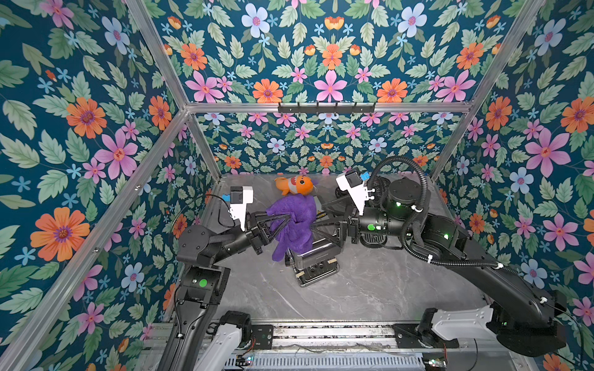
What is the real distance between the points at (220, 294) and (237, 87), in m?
0.771
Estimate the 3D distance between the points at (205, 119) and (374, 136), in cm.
77.7
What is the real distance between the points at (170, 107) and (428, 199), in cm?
97.2
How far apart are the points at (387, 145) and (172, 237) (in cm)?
104.4
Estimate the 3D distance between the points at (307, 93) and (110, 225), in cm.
77.8
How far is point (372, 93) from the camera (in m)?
0.919
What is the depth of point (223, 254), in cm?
49.0
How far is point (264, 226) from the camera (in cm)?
49.9
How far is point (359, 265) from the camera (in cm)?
91.7
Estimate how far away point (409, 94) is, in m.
0.923
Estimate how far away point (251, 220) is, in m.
0.491
